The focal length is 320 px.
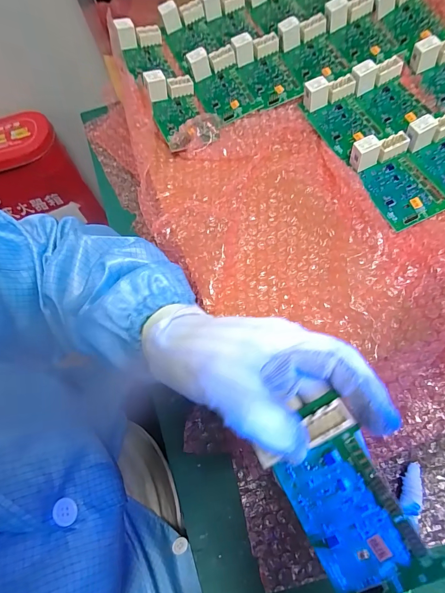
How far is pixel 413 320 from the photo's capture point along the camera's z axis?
0.836 ft

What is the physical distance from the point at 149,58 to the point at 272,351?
0.449 metres

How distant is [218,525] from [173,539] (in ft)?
0.550

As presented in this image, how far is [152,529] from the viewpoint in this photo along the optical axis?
1.121 feet

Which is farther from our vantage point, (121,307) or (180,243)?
(180,243)

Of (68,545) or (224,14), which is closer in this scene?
(68,545)

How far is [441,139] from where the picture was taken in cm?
34.3

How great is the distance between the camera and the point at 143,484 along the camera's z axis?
37.4 centimetres

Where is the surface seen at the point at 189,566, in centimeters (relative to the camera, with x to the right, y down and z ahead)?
(-4.1, 34.0, 35.4)

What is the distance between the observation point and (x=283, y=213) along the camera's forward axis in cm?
33.6

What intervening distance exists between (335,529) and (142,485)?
29.5cm

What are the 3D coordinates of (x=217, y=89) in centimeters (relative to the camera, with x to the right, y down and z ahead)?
(-0.3, -24.0, 43.4)

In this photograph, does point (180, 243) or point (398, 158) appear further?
point (398, 158)

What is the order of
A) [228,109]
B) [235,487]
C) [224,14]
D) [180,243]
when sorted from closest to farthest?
1. [235,487]
2. [180,243]
3. [228,109]
4. [224,14]

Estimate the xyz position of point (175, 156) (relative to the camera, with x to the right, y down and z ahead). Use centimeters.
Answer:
(-5.1, -15.0, 39.6)

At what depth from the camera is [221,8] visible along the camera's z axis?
48.2cm

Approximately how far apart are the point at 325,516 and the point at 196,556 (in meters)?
0.144

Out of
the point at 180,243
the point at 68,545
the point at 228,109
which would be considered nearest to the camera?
the point at 68,545

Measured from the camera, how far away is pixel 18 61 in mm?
959

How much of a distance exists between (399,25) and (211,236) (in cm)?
37.1

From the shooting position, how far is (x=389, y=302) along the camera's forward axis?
27.0cm

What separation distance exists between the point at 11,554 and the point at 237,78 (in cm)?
51.0

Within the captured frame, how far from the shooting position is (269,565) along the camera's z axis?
0.218m
